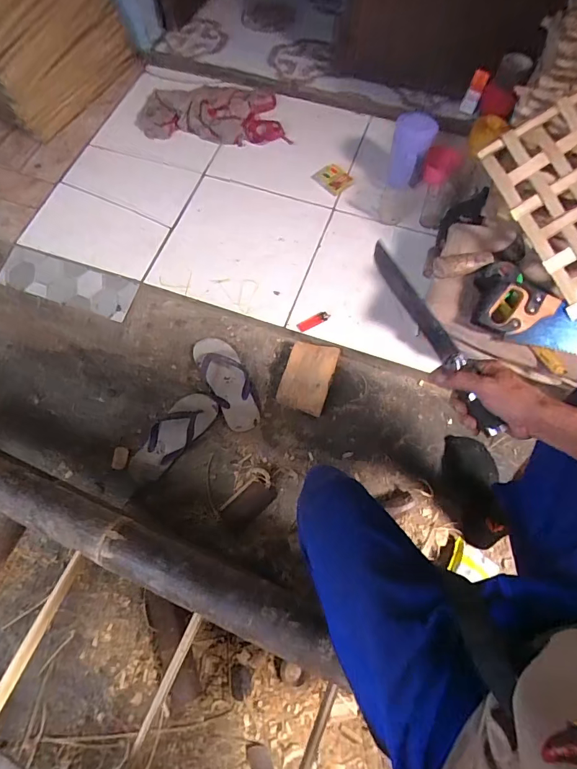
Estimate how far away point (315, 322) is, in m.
1.004
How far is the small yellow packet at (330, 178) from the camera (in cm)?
115.6
